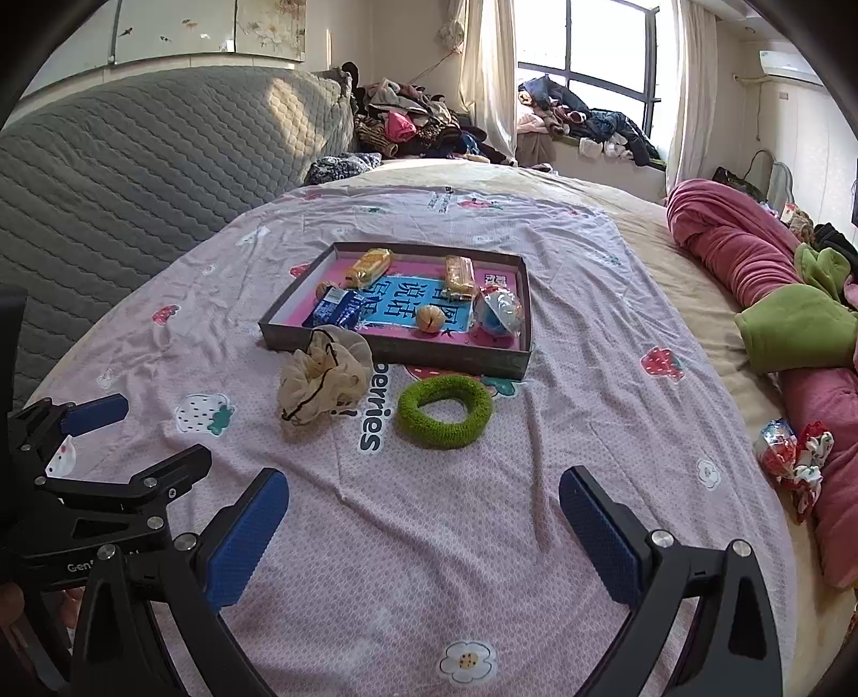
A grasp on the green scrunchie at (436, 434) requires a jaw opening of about 7.6 cm.
